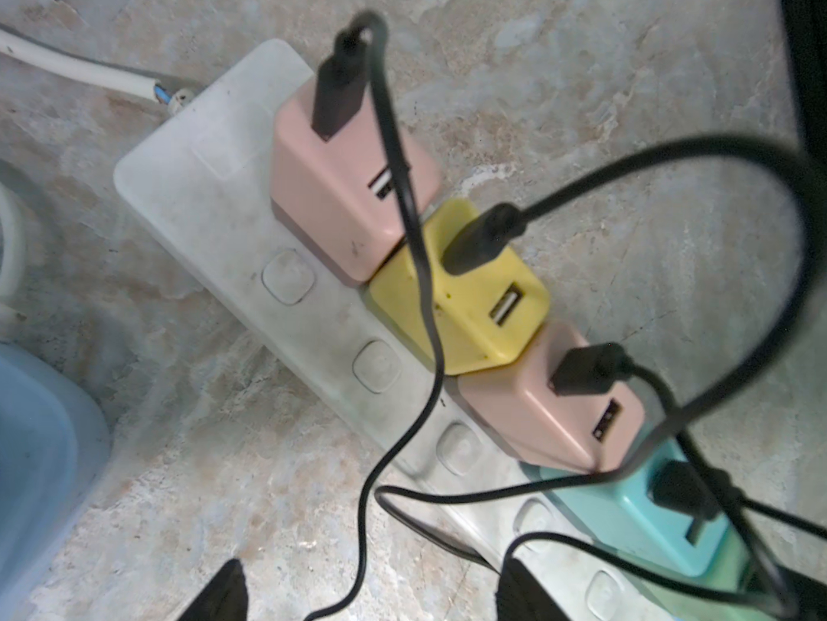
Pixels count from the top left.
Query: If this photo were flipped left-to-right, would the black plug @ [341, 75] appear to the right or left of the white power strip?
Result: left
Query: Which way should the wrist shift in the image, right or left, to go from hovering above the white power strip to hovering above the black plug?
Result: right
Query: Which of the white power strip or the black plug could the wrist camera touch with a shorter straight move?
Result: the black plug
